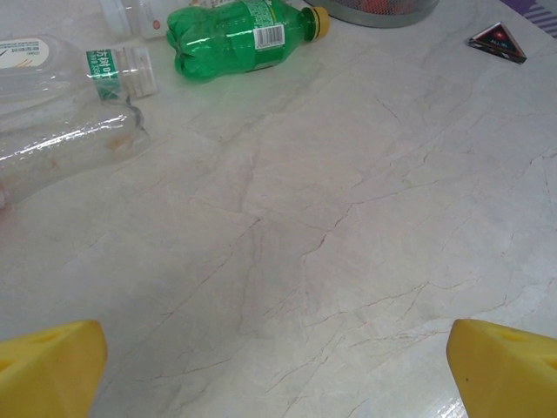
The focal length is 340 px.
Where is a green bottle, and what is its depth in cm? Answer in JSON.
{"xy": [244, 36], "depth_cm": 30.3}
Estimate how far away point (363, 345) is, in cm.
24.1
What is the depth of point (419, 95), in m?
0.365
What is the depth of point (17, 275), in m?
0.237
